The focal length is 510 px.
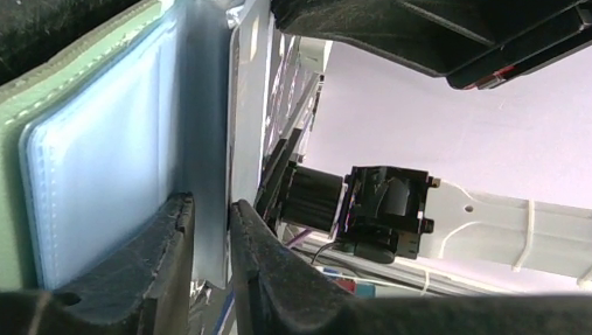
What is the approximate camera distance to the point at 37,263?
2.89 inches

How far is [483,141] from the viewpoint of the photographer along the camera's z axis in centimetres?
77.0

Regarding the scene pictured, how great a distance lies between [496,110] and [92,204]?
0.74m

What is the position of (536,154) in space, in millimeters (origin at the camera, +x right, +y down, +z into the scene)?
(333, -19, 765)

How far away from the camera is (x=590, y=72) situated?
0.70 metres

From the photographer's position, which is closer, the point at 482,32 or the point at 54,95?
the point at 54,95

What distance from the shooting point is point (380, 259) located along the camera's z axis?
1.625ft

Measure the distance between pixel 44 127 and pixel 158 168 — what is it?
0.174 feet

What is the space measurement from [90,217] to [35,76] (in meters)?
0.03

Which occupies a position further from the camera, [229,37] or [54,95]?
[229,37]

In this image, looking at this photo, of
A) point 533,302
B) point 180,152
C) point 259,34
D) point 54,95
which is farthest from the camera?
point 259,34

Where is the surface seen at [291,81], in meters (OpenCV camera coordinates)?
(-0.005, -0.074, 0.437)

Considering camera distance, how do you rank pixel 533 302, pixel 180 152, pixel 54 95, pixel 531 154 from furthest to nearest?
pixel 531 154, pixel 180 152, pixel 54 95, pixel 533 302

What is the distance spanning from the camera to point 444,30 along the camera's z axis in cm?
20.1

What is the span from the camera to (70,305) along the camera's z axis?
0.07m

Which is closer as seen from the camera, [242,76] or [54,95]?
[54,95]

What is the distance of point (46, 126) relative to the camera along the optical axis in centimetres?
6.4

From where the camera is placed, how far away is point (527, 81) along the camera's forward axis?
28.39 inches

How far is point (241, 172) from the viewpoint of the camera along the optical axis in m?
0.16

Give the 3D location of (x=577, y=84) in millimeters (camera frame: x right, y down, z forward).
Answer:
(361, -109, 711)

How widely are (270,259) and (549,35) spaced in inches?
5.69

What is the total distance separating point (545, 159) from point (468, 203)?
34.0cm

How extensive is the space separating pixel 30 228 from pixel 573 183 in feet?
2.70
